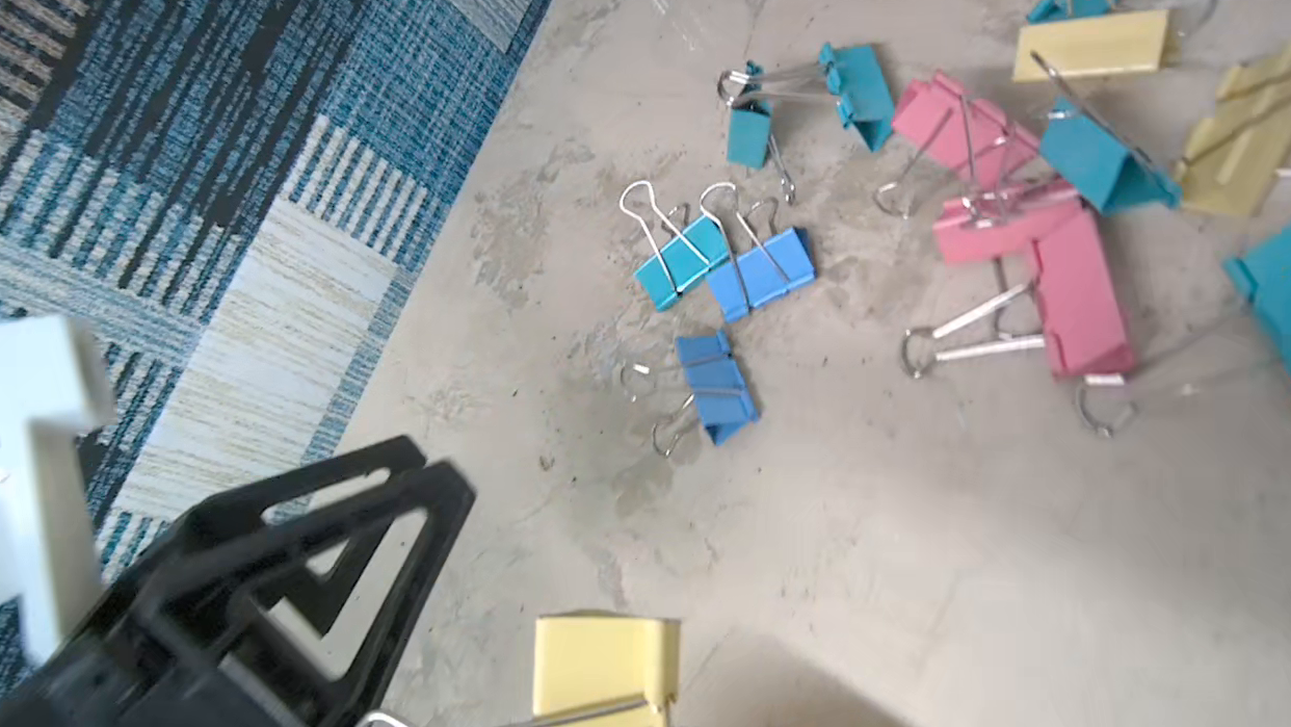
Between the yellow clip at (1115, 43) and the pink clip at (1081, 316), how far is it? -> 10 cm.
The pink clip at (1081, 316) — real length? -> 5 cm.
